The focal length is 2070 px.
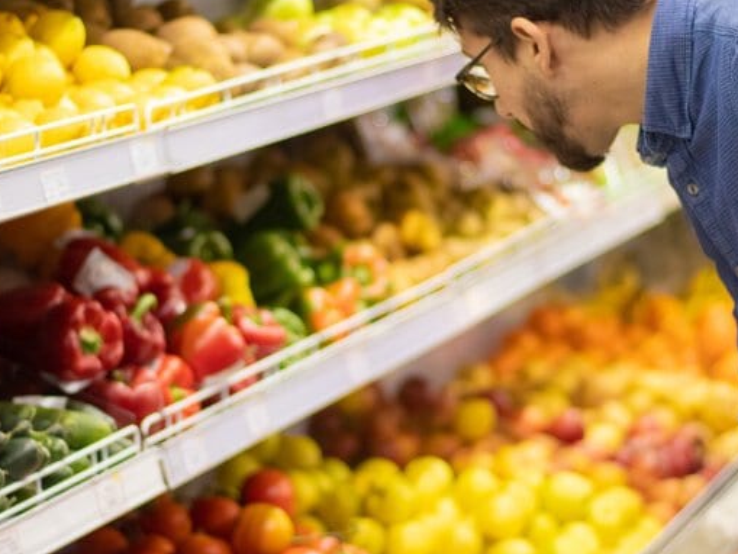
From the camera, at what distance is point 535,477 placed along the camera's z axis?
14.8 feet

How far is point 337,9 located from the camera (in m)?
4.37

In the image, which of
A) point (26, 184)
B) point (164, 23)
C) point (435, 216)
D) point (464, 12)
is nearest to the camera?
point (464, 12)

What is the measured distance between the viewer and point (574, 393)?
527 cm

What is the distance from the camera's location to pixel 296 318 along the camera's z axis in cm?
384

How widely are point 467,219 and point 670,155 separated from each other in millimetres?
2698

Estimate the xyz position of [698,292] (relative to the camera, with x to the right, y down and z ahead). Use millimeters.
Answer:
(997, 46, 6241)

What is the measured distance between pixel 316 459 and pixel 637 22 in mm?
2398

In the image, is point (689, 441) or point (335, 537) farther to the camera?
point (689, 441)

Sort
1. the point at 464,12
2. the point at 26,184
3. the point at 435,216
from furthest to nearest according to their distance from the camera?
the point at 435,216 > the point at 26,184 > the point at 464,12

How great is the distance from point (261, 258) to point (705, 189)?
2040 mm

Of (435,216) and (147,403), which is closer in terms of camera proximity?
(147,403)

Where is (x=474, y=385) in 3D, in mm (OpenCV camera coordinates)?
(263, 268, 5138)

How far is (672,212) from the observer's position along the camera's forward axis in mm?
6195

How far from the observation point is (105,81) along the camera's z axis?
3.27m

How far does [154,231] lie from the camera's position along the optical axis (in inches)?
164

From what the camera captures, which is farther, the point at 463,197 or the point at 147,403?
the point at 463,197

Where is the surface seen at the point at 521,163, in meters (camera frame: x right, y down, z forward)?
(0.38, -0.29, 5.22)

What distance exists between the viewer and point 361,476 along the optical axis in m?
4.36

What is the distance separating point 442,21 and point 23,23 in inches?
56.6

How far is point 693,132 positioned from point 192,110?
4.77ft

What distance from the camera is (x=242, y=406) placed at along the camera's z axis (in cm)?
331

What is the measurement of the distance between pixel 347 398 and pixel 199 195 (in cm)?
70
